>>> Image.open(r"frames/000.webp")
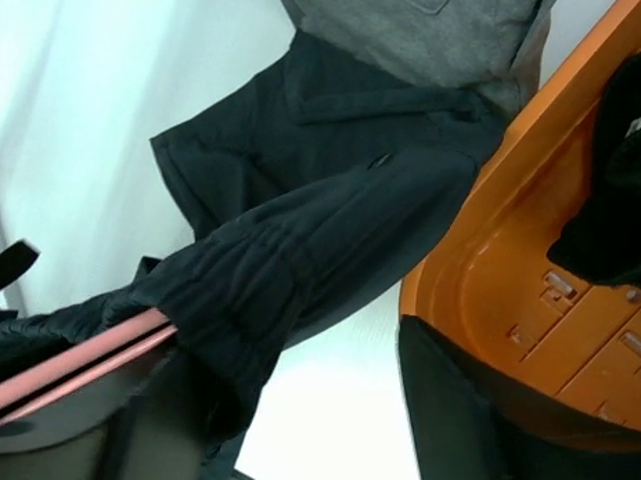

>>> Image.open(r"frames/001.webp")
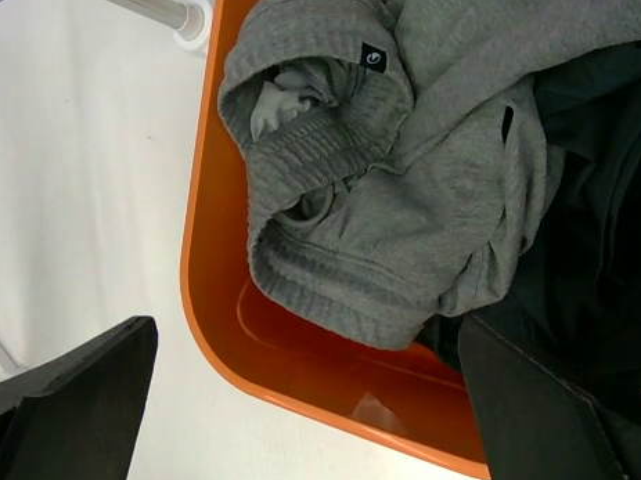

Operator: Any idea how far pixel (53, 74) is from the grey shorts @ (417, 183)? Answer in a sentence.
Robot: Pixel (53, 74) and the grey shorts @ (417, 183) sit about 58cm from each other.
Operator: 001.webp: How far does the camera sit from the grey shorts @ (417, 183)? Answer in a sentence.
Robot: By my estimate, the grey shorts @ (417, 183) are 32cm from the camera.
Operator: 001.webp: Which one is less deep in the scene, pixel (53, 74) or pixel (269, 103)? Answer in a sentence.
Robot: Of pixel (53, 74) and pixel (269, 103), the camera is closer to pixel (269, 103).
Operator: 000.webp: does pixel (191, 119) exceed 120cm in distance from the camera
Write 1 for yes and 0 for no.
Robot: 0
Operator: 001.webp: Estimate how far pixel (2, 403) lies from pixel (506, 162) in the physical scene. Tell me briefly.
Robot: Taking depth into account, pixel (506, 162) and pixel (2, 403) are 24cm apart.
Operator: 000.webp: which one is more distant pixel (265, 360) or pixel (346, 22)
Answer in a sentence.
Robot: Of the pair pixel (265, 360) and pixel (346, 22), the one farther out is pixel (346, 22).
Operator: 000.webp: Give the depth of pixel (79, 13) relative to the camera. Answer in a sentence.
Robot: The distance from the camera to pixel (79, 13) comes out to 56cm.
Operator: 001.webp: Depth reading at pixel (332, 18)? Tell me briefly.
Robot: Pixel (332, 18) lies at roughly 31cm from the camera.
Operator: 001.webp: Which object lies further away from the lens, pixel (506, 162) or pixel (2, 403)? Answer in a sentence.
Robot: From the camera's viewpoint, the farther of pixel (506, 162) and pixel (2, 403) is pixel (506, 162).
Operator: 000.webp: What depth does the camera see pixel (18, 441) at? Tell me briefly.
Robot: The depth of pixel (18, 441) is 6cm.
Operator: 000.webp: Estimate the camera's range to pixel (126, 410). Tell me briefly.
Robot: The estimated depth of pixel (126, 410) from the camera is 8cm.
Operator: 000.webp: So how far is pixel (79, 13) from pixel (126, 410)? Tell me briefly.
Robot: Pixel (79, 13) and pixel (126, 410) sit about 59cm from each other.
